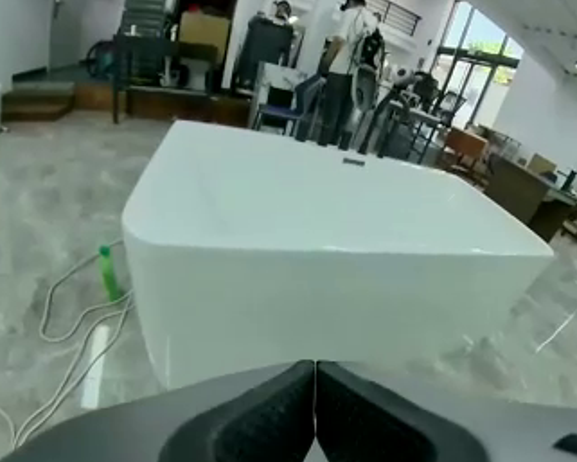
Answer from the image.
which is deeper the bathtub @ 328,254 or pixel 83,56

pixel 83,56

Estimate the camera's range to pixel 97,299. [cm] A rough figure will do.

88 centimeters

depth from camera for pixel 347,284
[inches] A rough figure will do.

22 inches

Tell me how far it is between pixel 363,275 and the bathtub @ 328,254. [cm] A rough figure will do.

12 centimeters

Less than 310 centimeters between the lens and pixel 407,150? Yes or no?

no

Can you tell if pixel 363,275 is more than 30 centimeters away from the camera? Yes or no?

yes

